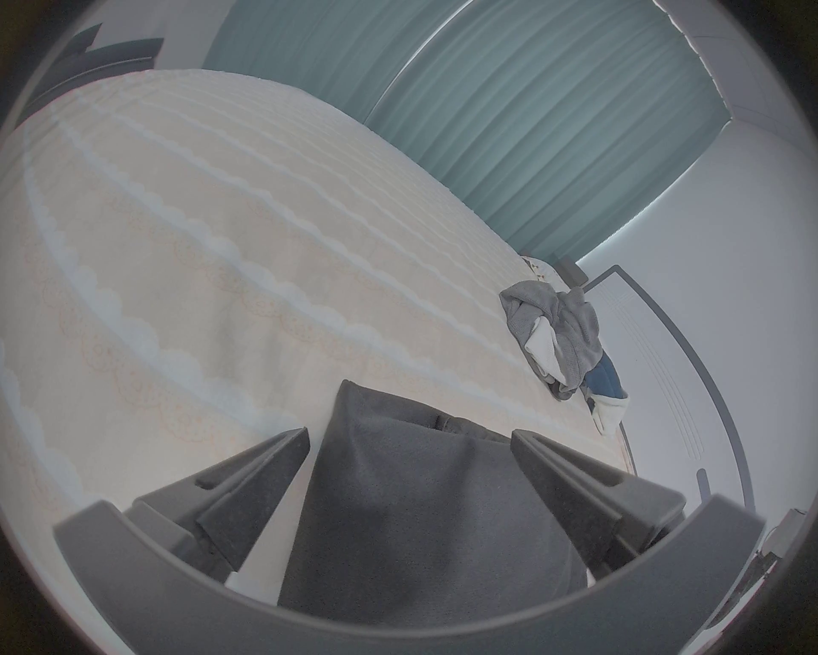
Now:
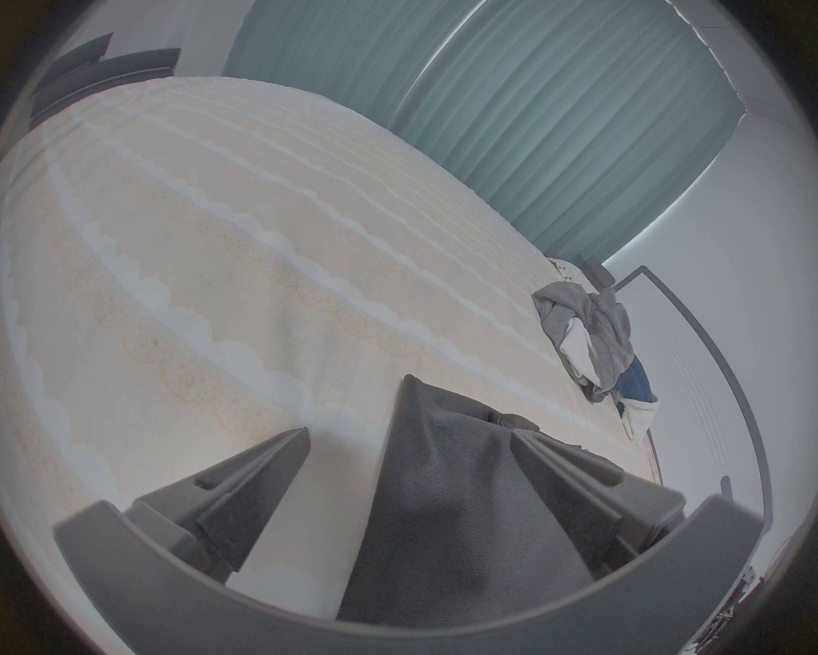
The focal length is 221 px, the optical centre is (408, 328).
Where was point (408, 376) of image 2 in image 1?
[344, 382]
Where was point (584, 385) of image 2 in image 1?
[551, 383]
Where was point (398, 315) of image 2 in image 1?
[345, 318]
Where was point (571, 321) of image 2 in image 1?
[538, 320]
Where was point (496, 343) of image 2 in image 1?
[454, 344]
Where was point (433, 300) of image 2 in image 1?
[386, 302]
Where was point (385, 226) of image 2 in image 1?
[343, 226]
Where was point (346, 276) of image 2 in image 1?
[293, 279]
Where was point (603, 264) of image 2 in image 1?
[577, 262]
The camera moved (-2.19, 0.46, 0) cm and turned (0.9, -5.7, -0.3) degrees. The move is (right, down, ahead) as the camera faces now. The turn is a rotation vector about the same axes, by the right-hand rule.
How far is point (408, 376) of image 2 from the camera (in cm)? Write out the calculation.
In image 1: (344, 382)
Lens distortion: small
Without the rotation = (344, 382) rotated by (-0.9, 5.7, 0.3) degrees = (367, 384)
Parallax in x = 367 - 408 = -41 px
Pixels from centre = 367 - 408 = -41 px
Depth = (focal length × move right - pixels from centre × move ahead) / parallax = (221 × (-2.19) - (-41) × 0) / (-41) = (-483.99 - 0) / (-41) = -483.99 / (-41) = 11.8 cm
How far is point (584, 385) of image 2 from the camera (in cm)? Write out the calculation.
In image 1: (551, 383)
Lens distortion: too large to triangulate
Depth by eye ≈ 30.4 cm
